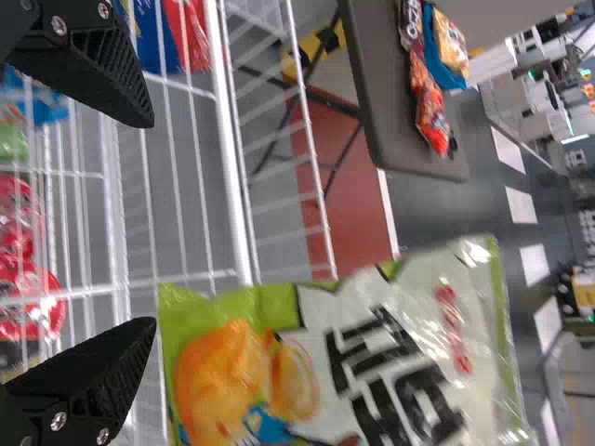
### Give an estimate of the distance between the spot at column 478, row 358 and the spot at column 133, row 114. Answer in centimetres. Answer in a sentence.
The vector from the spot at column 478, row 358 to the spot at column 133, row 114 has a length of 19.4 cm.

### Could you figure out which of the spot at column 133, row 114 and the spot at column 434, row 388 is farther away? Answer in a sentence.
Comparing how far the spot at column 133, row 114 and the spot at column 434, row 388 are from the camera, the farther is the spot at column 434, row 388.

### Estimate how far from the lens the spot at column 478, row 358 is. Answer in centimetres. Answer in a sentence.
The camera is separated from the spot at column 478, row 358 by 18.3 cm.

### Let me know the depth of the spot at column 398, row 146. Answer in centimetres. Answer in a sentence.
Looking through the camera, the spot at column 398, row 146 is about 104.6 cm away.

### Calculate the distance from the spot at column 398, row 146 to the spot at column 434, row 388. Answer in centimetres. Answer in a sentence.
The Euclidean distance from the spot at column 398, row 146 to the spot at column 434, row 388 measures 93.7 cm.

